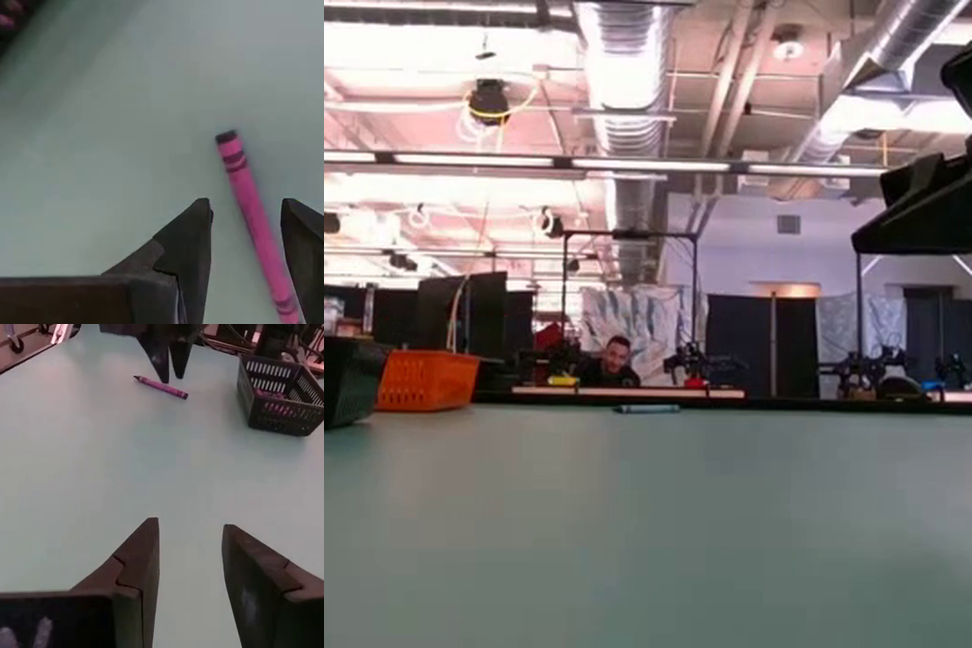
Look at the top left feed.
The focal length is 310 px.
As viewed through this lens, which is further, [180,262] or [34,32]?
[34,32]

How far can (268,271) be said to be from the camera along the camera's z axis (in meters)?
0.10

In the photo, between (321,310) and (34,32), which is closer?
(321,310)

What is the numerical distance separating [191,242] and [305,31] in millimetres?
69

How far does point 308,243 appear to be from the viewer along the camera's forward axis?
0.247 feet

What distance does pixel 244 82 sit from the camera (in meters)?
0.09

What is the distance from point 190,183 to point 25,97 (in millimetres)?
60

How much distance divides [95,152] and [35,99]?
0.03 m

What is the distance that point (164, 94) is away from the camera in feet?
0.33

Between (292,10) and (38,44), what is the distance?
0.259ft

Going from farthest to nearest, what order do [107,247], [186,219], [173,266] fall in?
[107,247], [186,219], [173,266]

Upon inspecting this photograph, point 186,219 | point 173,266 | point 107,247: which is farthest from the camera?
point 107,247

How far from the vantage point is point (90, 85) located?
0.10 m

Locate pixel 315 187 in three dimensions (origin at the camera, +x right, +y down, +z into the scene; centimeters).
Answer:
(5.0, 0.8, 9.4)

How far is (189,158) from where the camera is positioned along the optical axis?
10.1 centimetres

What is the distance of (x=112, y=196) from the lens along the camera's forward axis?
10.9cm

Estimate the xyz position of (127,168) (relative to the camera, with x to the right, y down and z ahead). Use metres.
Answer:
(-0.011, 0.002, 0.106)

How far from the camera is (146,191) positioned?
0.11 meters

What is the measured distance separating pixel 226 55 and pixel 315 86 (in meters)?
0.03

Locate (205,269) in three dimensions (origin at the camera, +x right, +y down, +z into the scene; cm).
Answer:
(1.3, 3.1, 9.0)

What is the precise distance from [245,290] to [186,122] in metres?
0.06

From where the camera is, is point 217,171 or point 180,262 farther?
point 217,171

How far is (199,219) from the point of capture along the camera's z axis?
8.8cm
